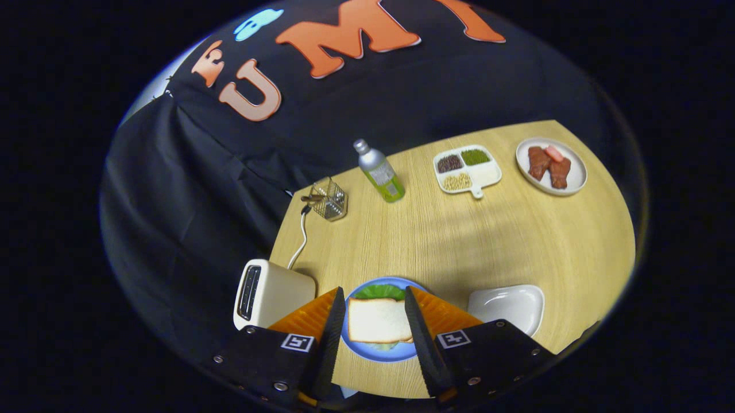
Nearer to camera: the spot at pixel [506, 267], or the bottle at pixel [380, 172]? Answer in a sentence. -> The spot at pixel [506, 267] is closer to the camera.
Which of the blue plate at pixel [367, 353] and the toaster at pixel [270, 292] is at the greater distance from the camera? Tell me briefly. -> Farther: the toaster
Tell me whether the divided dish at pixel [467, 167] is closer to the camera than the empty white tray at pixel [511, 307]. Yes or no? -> No
